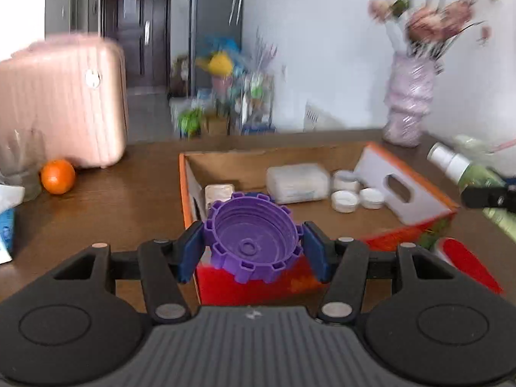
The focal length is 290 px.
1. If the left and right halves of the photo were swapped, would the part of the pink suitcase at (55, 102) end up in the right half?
yes
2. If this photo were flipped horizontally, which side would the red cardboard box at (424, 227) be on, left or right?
left
